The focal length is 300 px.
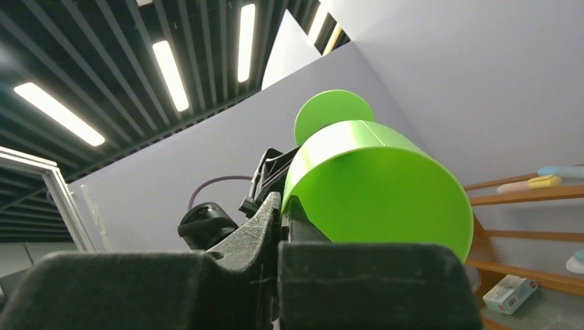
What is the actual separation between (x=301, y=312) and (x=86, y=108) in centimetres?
329.3

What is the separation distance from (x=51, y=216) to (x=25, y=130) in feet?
6.687

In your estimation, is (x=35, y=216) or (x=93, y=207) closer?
(x=93, y=207)

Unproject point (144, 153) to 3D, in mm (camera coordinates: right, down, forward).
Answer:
(-484, -31, 940)

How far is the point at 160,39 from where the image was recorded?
8.258 ft

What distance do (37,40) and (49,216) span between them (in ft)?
9.765

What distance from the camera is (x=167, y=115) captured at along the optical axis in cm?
339.5

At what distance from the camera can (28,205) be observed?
3.540m

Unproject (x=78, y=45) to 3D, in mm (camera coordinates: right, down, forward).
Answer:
(-1614, -869, 2174)

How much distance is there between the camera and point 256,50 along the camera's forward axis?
3.315 m

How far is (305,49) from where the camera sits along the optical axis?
4.206 ft

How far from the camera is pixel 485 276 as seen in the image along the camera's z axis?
777 mm

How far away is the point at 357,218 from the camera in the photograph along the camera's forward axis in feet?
0.580

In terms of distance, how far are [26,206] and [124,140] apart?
1518 mm

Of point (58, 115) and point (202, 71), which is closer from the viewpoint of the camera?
point (58, 115)

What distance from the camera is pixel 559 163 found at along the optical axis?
616 millimetres

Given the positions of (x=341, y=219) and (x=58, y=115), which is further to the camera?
(x=58, y=115)

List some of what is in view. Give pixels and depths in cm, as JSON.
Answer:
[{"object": "bowl", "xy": [375, 189], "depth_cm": 17.5}]
